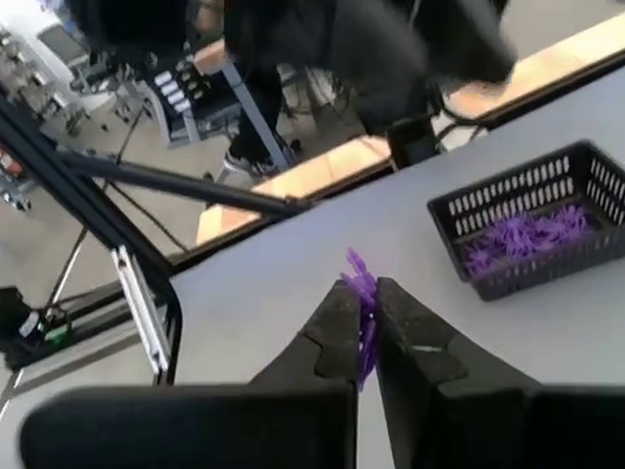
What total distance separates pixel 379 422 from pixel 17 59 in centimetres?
441.4

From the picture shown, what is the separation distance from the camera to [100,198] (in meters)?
0.465

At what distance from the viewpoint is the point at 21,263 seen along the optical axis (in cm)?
283.8

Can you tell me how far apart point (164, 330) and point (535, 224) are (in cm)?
42.9

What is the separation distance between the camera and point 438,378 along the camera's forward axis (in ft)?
0.198

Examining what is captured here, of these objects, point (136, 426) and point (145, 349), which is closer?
point (136, 426)

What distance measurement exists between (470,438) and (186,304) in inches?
20.80

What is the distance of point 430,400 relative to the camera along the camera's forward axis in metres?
0.063

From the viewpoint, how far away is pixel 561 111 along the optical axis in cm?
47.3

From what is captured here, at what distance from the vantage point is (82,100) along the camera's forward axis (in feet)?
13.184

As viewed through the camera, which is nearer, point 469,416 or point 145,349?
point 469,416

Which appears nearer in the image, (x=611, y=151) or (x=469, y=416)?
(x=469, y=416)

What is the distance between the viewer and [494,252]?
15.32 inches

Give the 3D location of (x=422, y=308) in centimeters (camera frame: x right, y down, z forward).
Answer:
(2.2, 1.5, 8.5)

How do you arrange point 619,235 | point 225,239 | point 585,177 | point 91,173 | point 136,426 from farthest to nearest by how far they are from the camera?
1. point 225,239
2. point 91,173
3. point 585,177
4. point 619,235
5. point 136,426

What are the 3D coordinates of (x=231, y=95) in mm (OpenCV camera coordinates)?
(-356, -609, 1860)

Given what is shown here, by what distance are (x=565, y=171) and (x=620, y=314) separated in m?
0.142

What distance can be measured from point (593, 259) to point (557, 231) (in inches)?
1.83

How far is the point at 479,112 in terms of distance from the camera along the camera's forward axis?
1.825ft

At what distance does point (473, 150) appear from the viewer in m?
0.490

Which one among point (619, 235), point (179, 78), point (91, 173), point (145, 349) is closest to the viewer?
point (619, 235)

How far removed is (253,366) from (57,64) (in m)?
4.200

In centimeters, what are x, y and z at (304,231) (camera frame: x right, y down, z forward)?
(-1.1, -0.4, 54.3)
